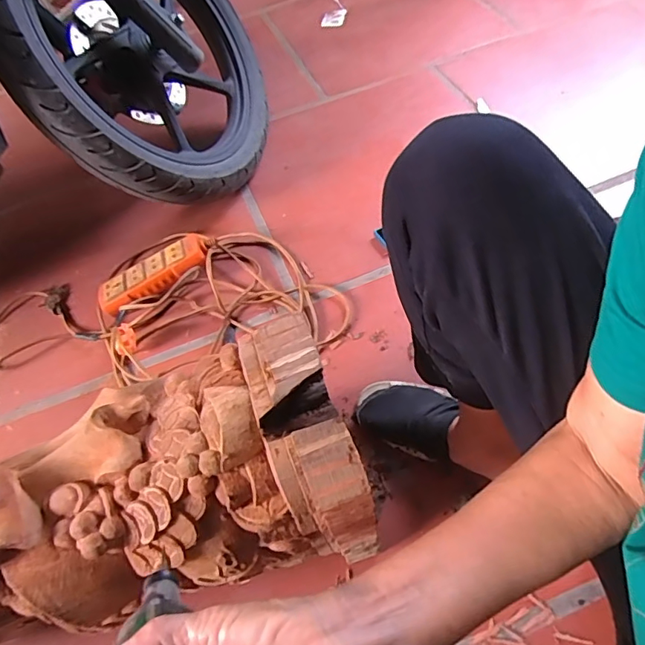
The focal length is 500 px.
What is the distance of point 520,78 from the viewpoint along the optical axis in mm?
1110

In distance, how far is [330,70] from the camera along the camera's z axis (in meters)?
1.220

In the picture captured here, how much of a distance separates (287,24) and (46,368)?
3.642 feet

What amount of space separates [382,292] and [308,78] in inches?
26.48

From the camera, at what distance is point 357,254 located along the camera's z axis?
867 mm

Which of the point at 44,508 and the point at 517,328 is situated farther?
the point at 44,508

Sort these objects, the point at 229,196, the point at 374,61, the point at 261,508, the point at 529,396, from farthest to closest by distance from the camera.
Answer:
the point at 374,61
the point at 229,196
the point at 261,508
the point at 529,396

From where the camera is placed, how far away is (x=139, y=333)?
812 millimetres

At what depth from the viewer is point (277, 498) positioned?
41.4cm

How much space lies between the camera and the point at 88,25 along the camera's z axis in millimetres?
853

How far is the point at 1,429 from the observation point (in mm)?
752

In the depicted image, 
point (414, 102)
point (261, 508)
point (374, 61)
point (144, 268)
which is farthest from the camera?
point (374, 61)

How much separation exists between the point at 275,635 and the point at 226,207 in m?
0.815

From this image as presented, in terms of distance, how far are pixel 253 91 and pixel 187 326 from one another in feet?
1.747

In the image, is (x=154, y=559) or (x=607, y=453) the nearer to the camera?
(x=607, y=453)

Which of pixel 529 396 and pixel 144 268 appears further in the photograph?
pixel 144 268

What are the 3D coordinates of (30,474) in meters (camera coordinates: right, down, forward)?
(-0.259, 0.135, 0.439)

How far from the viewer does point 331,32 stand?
4.308 feet

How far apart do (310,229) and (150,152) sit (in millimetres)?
297

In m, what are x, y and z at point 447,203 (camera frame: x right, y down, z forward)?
(0.078, -0.073, 0.307)

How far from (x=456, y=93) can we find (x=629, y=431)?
3.269 feet

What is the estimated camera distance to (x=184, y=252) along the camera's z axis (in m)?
0.797

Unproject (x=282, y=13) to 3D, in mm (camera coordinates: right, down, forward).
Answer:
(-114, -872, 1396)
